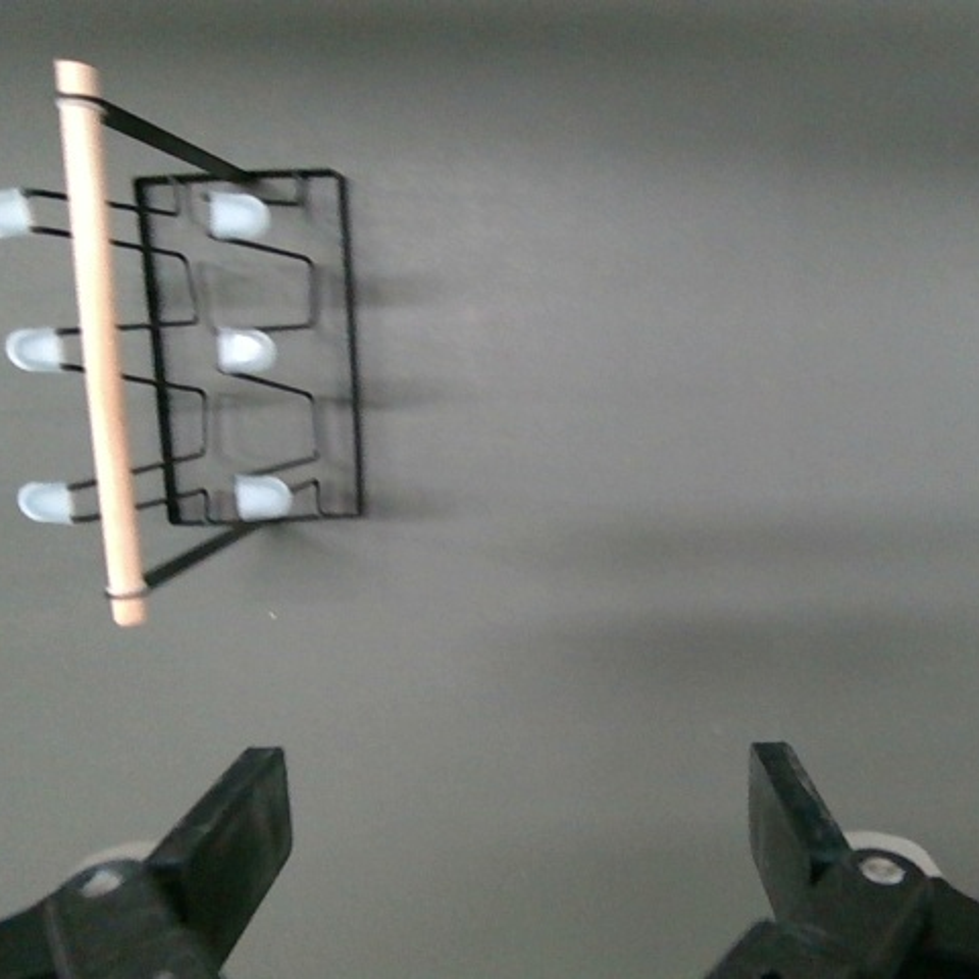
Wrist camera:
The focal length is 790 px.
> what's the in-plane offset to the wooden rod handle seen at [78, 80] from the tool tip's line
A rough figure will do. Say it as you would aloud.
Twenty centimetres to the left, then twenty-three centimetres up.
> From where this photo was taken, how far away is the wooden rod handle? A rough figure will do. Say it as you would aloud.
Thirty-four centimetres.
